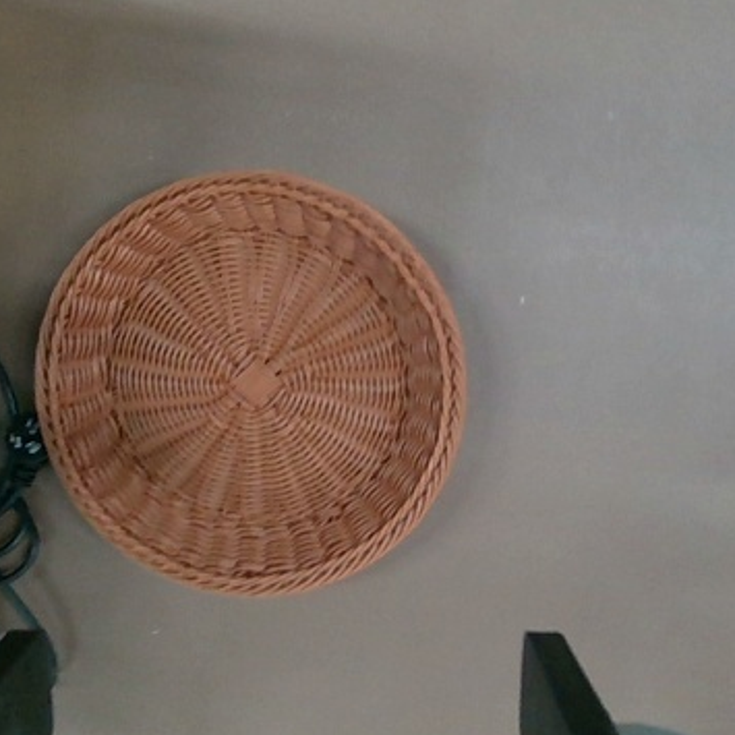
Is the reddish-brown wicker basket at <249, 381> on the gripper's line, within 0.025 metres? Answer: no
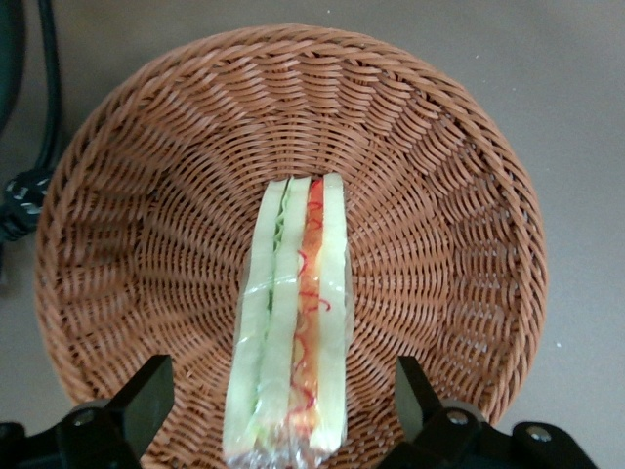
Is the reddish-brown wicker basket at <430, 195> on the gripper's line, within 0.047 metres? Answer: no
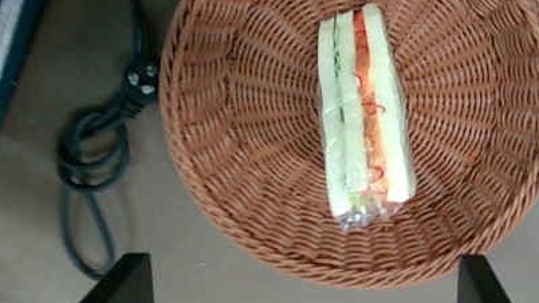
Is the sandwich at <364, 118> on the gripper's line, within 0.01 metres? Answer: no
